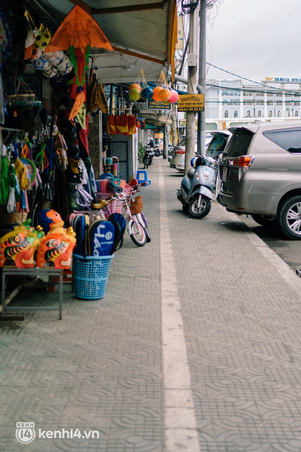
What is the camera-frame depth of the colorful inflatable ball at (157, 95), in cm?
1064.1
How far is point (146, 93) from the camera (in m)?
10.80
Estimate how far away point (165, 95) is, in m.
10.54
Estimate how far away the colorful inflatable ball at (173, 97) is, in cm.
1103.1
